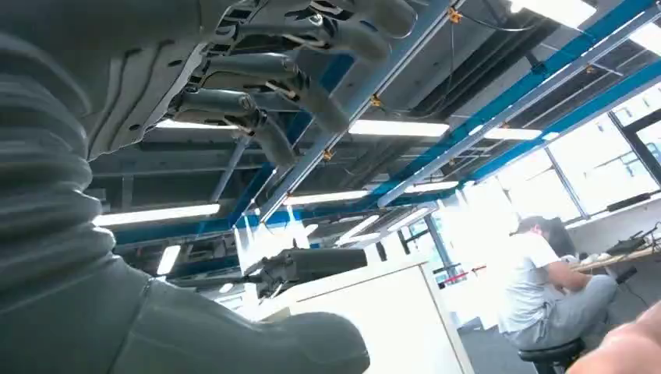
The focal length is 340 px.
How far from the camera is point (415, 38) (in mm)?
2166
